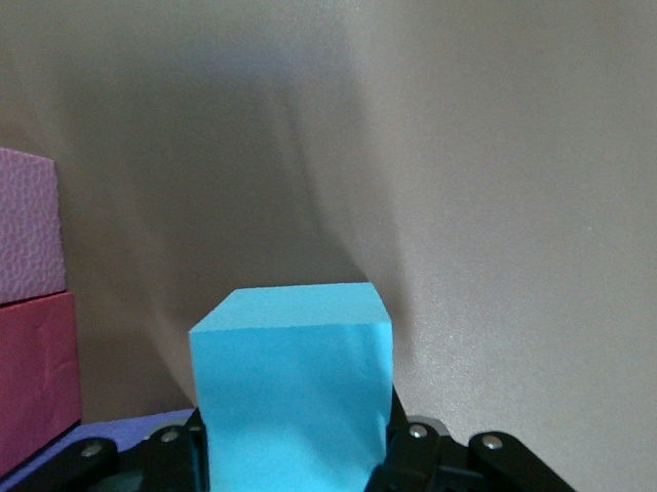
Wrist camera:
Is point column 208, row 77 in excess of 0.3 meters from the lens? Answer yes or no.
No.
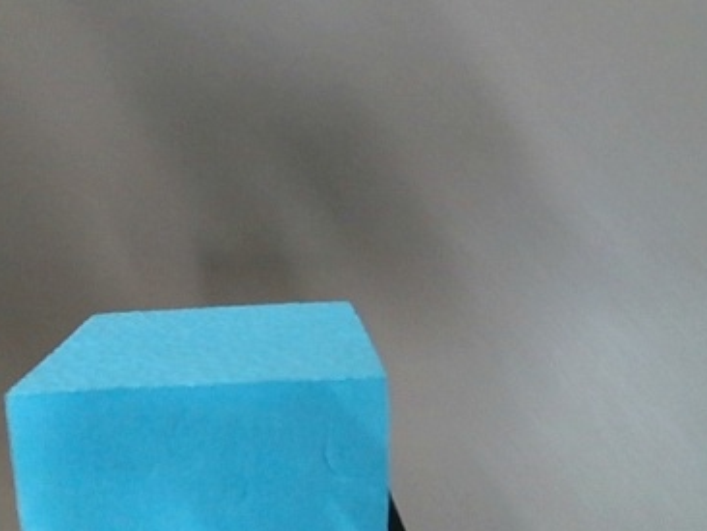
Is point column 321, row 336 in excess of 0.11 meters from the lens? Answer yes or no.
Yes.
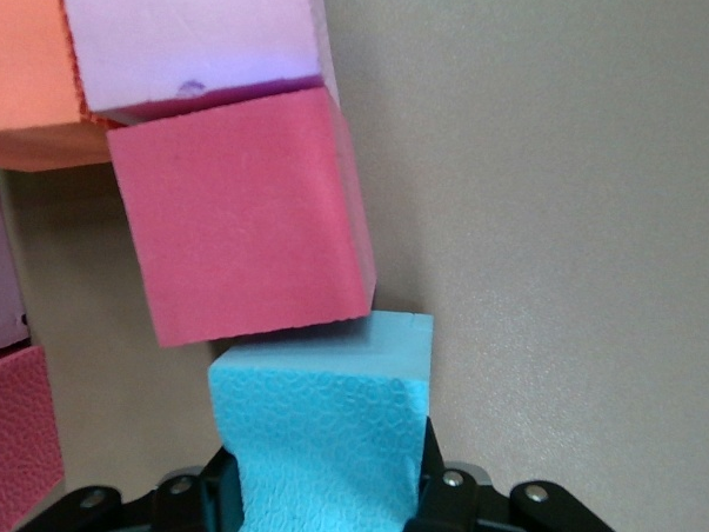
Is point column 359, row 384 in excess of 0.2 meters from the lens? Answer yes or no.
No.
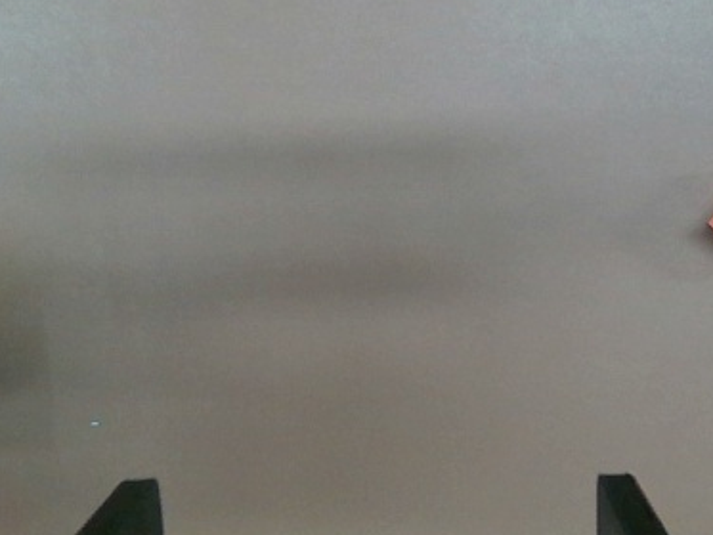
Is point column 207, row 516 in excess of 1.2 meters from the lens? Answer yes or no.
No.
